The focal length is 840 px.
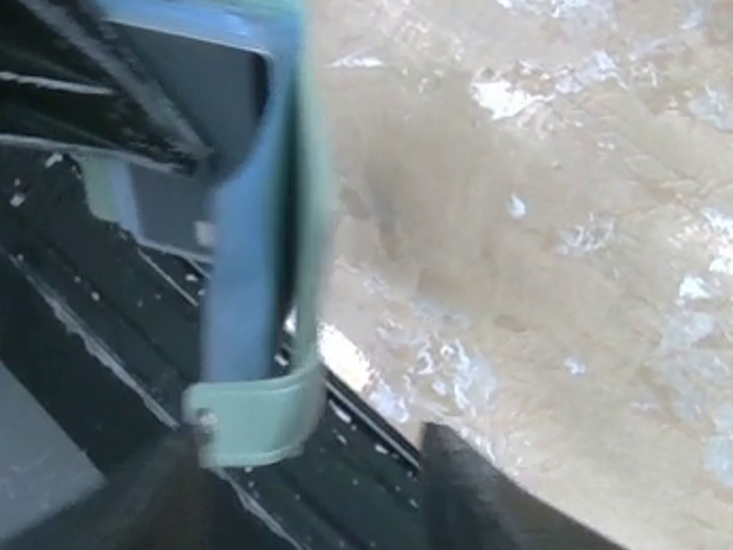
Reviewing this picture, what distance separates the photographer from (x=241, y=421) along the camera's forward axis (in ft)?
0.679

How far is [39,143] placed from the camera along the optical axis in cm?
25.4

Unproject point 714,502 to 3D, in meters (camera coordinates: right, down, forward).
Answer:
(0.135, 0.088, 0.324)

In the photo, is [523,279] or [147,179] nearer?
[147,179]

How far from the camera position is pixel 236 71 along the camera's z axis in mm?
232

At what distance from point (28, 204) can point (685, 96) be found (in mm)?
326

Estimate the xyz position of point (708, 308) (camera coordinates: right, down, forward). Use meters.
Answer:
(0.132, 0.014, 0.331)

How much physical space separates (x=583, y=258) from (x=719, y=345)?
0.203ft

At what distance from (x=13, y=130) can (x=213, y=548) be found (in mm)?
223

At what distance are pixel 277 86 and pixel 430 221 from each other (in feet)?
0.521

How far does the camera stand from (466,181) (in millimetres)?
368

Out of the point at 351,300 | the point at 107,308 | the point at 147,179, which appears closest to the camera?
the point at 147,179

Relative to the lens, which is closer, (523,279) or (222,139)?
(222,139)

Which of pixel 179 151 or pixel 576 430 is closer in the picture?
pixel 179 151

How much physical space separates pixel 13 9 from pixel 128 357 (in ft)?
0.706

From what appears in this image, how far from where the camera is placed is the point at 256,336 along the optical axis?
0.214 metres

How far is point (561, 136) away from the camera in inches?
14.03

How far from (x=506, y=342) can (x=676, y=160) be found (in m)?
0.098

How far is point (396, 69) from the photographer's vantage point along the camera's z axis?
1.260 ft

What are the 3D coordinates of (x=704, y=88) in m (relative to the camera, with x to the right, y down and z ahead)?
(0.131, -0.072, 0.339)

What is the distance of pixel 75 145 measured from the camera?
25.5cm

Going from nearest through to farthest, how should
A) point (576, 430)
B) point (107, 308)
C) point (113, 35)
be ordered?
1. point (113, 35)
2. point (576, 430)
3. point (107, 308)

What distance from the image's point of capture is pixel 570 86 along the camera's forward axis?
0.357 m
